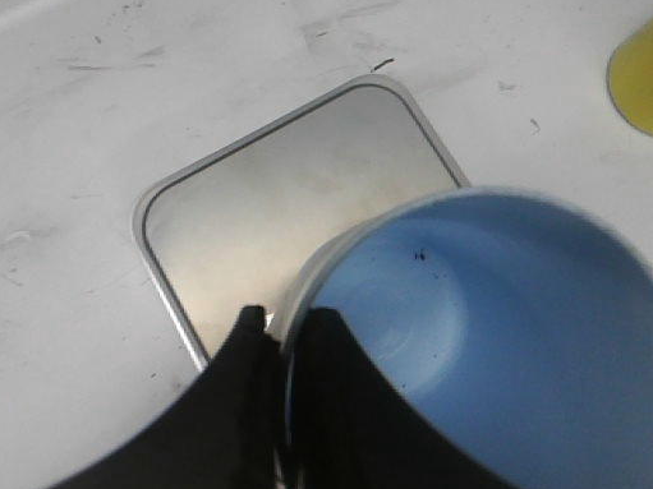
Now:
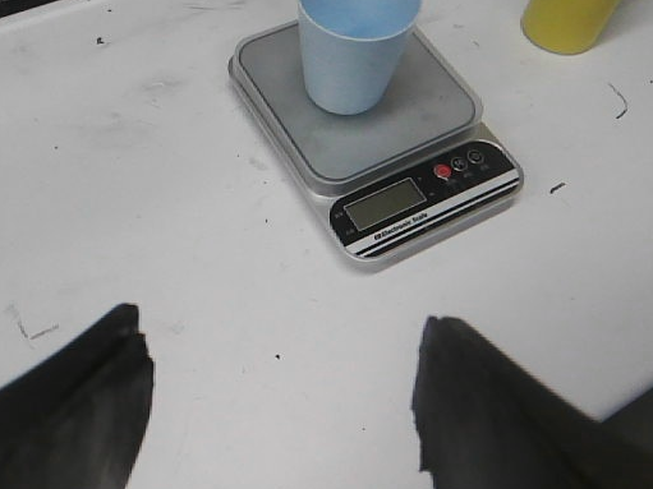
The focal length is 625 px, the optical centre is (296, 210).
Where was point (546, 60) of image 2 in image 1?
[643, 154]
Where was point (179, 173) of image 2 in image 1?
[59, 416]
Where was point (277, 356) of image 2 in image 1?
out of view
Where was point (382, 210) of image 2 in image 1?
out of view
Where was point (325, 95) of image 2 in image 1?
hidden
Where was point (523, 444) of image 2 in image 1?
on the gripper
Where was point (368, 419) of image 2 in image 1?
out of view
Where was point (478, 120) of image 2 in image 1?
hidden
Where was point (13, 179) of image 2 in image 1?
out of view
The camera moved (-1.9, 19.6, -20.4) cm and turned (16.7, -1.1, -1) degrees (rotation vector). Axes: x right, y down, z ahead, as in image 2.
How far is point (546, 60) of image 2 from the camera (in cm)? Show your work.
In image 1: (643, 154)
Lens distortion: small
Without the rotation = (643, 154) rotated by (-16.7, 1.1, 1) degrees = (665, 345)
Parallax in y = 345 - 60 = 285 px
Pixels from centre = 345 - 210 = 135 px
Depth = (focal length * move down - pixels from centre * move ahead) / parallax = (625 * 19.6 - 135 * (-20.4)) / 285 = (12250 - (-2754)) / 285 = 15004 / 285 = 52.6 cm
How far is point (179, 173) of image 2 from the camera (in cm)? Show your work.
In image 1: (59, 416)
Lens distortion: small
Without the rotation = (59, 416) rotated by (-16.7, 1.1, 1) degrees = (31, 639)
Parallax in y = 639 - 173 = 466 px
Pixels from centre = 639 - 210 = 429 px
Depth = (focal length * move down - pixels from centre * move ahead) / parallax = (625 * 19.6 - 429 * (-20.4)) / 466 = (12250 - (-8751.6)) / 466 = 21001.6 / 466 = 45.1 cm
